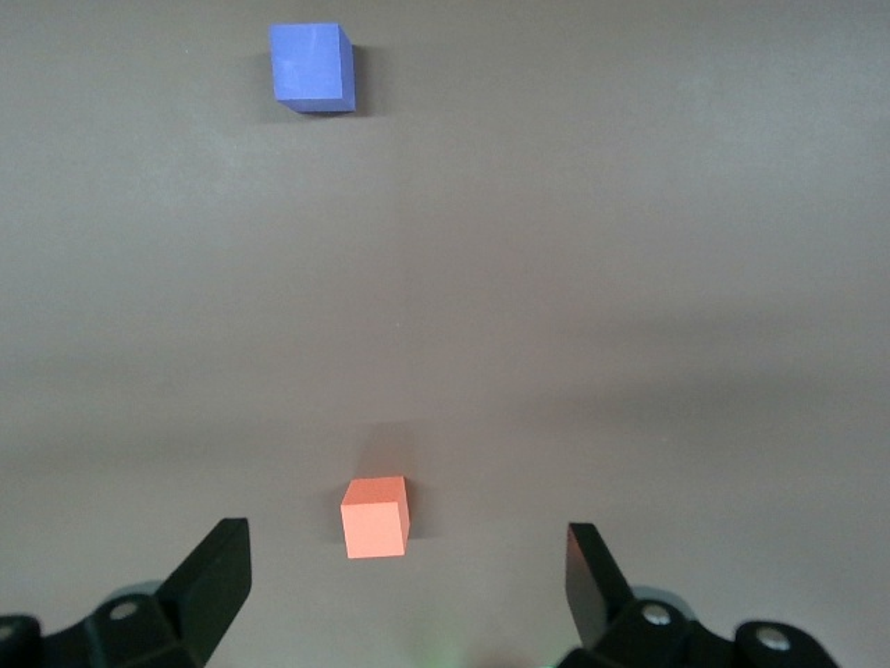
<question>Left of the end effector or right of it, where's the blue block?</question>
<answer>Left</answer>
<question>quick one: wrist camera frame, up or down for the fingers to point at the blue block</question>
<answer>Up</answer>
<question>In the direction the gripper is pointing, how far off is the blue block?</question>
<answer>~33.2cm</answer>
